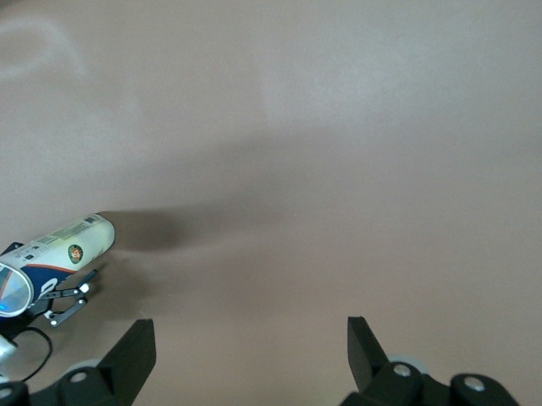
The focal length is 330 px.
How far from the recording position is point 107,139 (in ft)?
1.822

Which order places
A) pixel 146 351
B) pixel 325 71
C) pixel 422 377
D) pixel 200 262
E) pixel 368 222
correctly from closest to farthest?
pixel 422 377
pixel 146 351
pixel 325 71
pixel 368 222
pixel 200 262

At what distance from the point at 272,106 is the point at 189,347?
49.6cm

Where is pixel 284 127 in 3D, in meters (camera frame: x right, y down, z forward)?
(0.018, -0.124, 0.525)

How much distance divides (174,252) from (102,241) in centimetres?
12.2

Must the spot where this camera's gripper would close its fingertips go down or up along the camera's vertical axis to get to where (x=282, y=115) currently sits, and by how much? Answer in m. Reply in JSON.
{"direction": "up", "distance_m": 0.201}

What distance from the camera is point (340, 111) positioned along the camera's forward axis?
512mm

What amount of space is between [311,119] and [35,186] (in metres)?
0.505

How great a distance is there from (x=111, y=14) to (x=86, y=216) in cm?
33.4

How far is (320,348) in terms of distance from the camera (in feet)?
2.075

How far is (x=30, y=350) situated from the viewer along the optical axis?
27.14 inches

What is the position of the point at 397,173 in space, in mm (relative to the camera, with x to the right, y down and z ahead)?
(202, -50, 530)

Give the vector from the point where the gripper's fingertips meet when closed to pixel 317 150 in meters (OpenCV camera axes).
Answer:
(0.082, -0.148, 0.367)

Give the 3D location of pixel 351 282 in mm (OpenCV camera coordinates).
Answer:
(142, 140, 589)

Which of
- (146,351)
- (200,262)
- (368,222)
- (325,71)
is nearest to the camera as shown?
(146,351)

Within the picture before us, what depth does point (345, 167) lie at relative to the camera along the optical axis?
1.752ft

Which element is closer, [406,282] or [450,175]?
[450,175]

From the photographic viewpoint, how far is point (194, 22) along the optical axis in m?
0.495

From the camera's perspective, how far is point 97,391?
0.313 feet

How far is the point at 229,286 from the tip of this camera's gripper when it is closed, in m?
0.464

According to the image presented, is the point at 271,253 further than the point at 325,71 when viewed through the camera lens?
Yes

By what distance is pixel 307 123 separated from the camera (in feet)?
1.708

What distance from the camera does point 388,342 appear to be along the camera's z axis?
0.616 meters

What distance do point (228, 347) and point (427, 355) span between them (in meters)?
0.384

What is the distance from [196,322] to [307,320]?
219 mm

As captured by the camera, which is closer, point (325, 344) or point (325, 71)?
point (325, 71)

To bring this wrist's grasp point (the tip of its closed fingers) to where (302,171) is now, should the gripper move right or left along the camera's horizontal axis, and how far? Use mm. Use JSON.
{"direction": "right", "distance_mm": 60}
